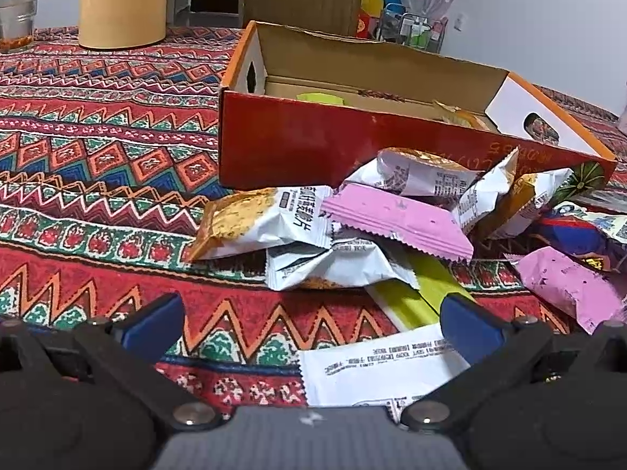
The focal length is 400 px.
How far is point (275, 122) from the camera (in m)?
0.24
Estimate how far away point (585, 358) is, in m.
0.07
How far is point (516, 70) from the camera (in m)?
1.32
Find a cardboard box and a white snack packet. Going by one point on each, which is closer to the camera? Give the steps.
Cardboard box: pixel (276, 138), depth ≈ 24.7 cm
White snack packet: pixel (356, 262), depth ≈ 18.8 cm
Depths: 18.8 < 24.7
Answer: white snack packet
